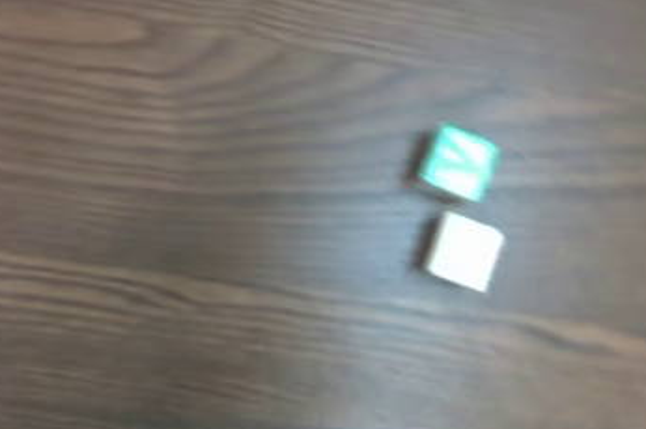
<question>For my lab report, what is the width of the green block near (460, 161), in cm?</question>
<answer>3.2cm.</answer>
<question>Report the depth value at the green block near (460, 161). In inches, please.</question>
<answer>11.4in.</answer>
